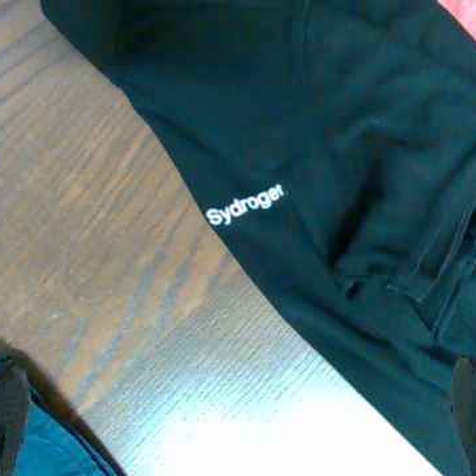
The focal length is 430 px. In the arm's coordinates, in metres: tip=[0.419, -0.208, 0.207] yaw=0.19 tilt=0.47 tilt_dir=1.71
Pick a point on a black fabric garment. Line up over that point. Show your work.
Black fabric garment: at (385, 173)
Where the gripper would land: (228, 298)
Error right in the picture ~ 0.105 m
Error up in the picture ~ 0.088 m
Picture right, in the arm's axes = (cos(yaw), sin(yaw)) = (cos(0.19), sin(0.19)) = (0.982, 0.189)
Picture up, in the arm's axes = (-sin(yaw), cos(yaw)) = (-0.189, 0.982)
Move = error right * picture right + error up * picture up = 0.105 * (0.982, 0.189) + 0.088 * (-0.189, 0.982) = (0.086, 0.106) m
New position = tip + move = (0.419, -0.208) + (0.086, 0.106) = (0.505, -0.102) m
Distance to move = sqrt(0.086**2 + 0.106**2) = 0.136 m
Lined up before the move (within 0.02 m)? 0.136 >= 0.02, so no
